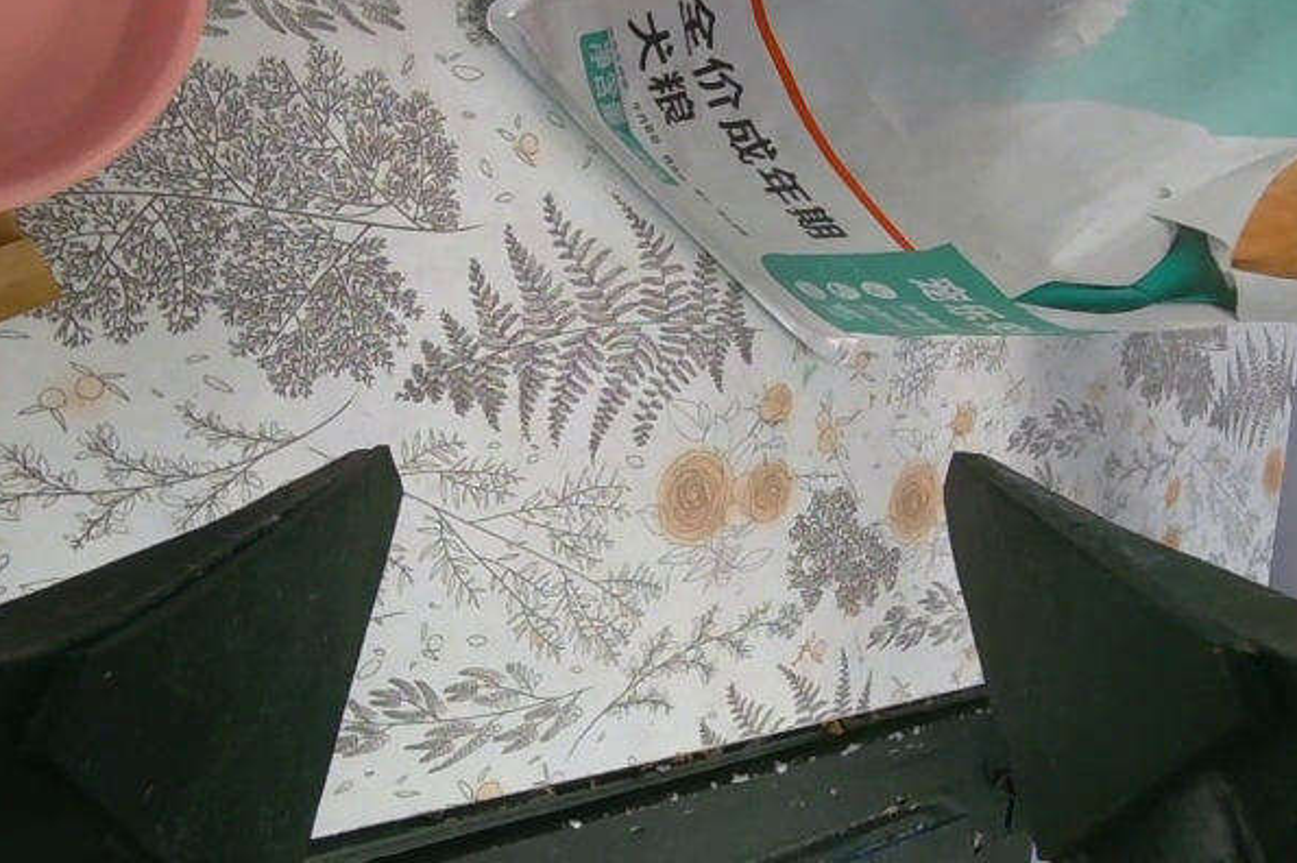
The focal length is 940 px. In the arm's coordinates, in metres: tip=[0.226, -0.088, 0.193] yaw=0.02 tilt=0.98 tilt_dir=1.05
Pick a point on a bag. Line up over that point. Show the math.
Bag: at (1038, 73)
Where the gripper would land: (316, 367)
Error right in the image ≈ 0.099 m
Error up in the image ≈ 0.075 m
Image right, in the arm's axes = (cos(yaw), sin(yaw)) = (cos(0.02), sin(0.02)) = (1.000, 0.020)
Image up, in the arm's axes = (-sin(yaw), cos(yaw)) = (-0.020, 1.000)
Move = error right × image right + error up × image up = 0.099 × (1.000, 0.020) + 0.075 × (-0.020, 1.000) = (0.098, 0.077) m
Goal = tip + move = (0.226, -0.088) + (0.098, 0.077) = (0.324, -0.011) m
Length of the move = √(0.098² + 0.077²) = 0.125 m
Lined up already (within 0.02 m)? 0.125 ≥ 0.02, so no
